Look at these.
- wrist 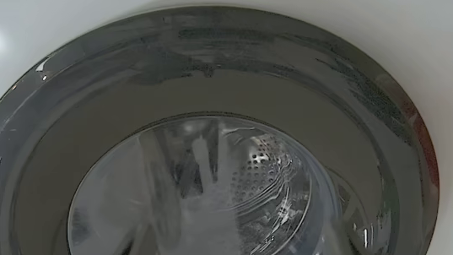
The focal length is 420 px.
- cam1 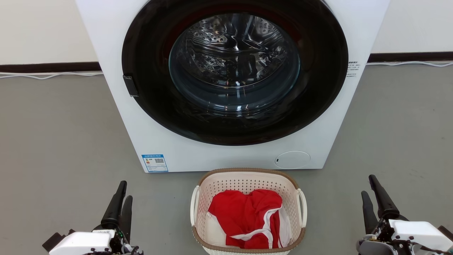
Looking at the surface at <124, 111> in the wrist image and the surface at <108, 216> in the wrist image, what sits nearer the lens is the surface at <124, 111> in the wrist image.
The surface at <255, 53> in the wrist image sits 32.8 centimeters from the camera.
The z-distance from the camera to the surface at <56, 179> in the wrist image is 37.9 centimeters.
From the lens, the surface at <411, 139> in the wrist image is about 38.5 centimeters away.
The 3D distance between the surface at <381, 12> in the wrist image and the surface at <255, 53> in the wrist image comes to 11.8 centimeters.
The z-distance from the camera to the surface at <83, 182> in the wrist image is 39.7 centimeters.
